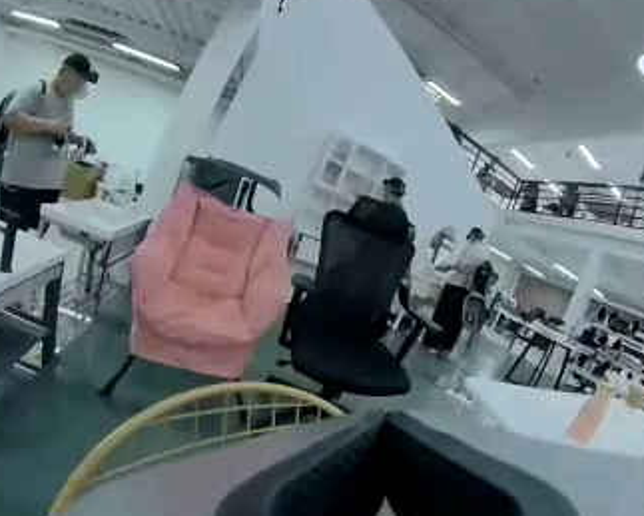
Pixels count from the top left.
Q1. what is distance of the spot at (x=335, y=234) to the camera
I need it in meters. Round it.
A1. 1.53 m.

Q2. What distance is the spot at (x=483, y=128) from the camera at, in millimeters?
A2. 7457 mm.

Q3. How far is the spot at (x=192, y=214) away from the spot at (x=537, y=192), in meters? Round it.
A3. 7.22 m.

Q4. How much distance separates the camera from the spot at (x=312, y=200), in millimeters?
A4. 3433 mm.

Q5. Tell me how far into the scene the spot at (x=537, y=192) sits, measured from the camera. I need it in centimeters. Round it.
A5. 581 cm.

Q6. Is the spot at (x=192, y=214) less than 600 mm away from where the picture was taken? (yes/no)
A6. No.

